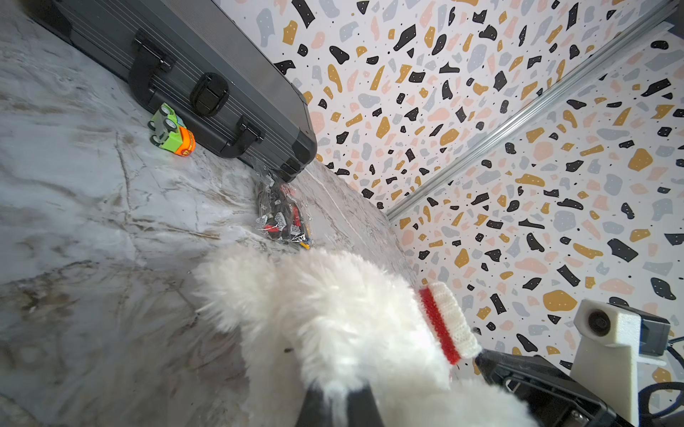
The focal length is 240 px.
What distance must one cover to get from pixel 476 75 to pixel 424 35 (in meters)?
0.21

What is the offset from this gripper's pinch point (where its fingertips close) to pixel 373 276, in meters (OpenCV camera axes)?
(0.018, -0.027, 0.021)

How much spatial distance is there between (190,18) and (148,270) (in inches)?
10.82

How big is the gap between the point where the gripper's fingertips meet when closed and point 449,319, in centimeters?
9.3

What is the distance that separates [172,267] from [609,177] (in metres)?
1.02

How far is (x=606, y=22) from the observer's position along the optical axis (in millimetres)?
657

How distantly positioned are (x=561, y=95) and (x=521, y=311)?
657 mm

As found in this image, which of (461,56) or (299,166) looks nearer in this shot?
(299,166)

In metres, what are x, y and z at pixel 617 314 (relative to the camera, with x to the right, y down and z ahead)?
(0.232, 0.069, 0.198)

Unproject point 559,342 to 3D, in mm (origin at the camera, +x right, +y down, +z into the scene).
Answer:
(567, 280, 610)

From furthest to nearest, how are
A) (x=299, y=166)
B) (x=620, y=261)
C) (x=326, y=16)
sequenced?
(x=620, y=261)
(x=326, y=16)
(x=299, y=166)

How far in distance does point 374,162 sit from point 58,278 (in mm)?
750

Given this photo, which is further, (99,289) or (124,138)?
(124,138)

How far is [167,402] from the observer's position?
0.16 m

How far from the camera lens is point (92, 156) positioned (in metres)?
0.21

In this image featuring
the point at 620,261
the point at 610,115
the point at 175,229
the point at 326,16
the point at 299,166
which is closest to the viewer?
the point at 175,229

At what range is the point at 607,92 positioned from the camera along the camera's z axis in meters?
0.72

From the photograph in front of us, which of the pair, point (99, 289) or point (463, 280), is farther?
point (463, 280)

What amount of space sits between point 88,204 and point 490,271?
0.89m

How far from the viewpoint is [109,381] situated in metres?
0.15

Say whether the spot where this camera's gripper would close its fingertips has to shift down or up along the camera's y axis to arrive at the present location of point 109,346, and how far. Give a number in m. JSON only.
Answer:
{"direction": "down", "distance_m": 0.023}

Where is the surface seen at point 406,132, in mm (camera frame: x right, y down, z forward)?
(215, -270, 749)

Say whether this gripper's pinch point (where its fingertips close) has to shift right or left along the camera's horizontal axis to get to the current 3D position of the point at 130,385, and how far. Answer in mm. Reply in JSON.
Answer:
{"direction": "left", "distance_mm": 133}

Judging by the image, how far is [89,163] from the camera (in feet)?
0.68

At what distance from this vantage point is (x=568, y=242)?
66.9cm

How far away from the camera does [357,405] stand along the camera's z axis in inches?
2.55

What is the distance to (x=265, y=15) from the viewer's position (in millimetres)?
470
